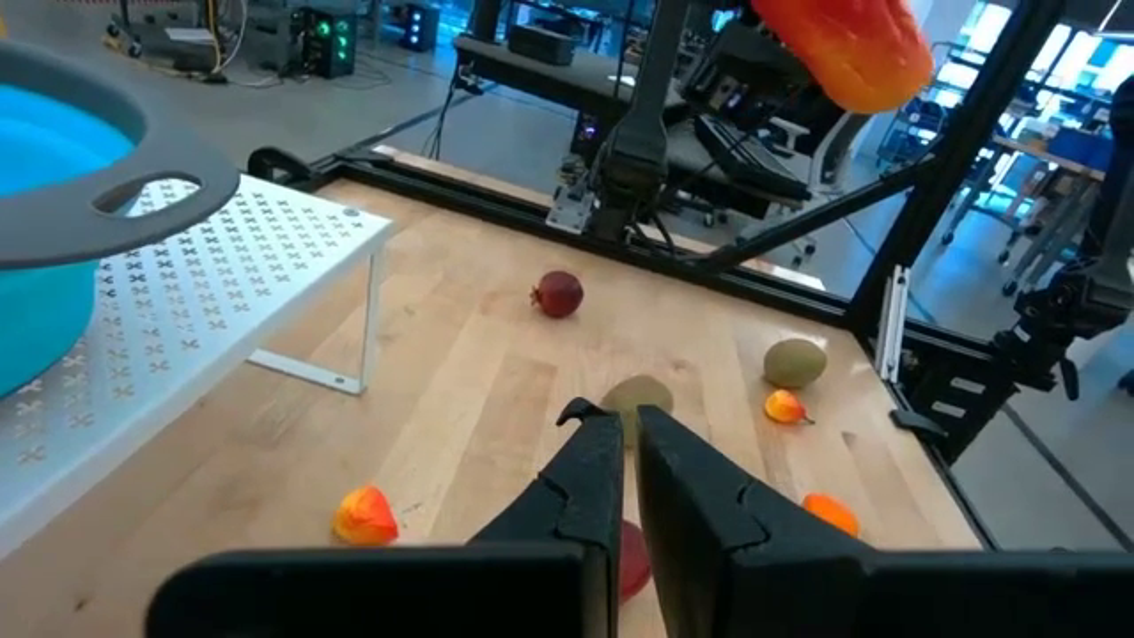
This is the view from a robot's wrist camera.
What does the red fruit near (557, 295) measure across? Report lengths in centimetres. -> 4.5 centimetres.
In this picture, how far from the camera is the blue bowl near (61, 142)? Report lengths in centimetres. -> 21.7 centimetres.
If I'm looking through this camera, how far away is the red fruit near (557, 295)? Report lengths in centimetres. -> 58.2 centimetres.
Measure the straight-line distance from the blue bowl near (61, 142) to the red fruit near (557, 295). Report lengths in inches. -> 16.1 inches.
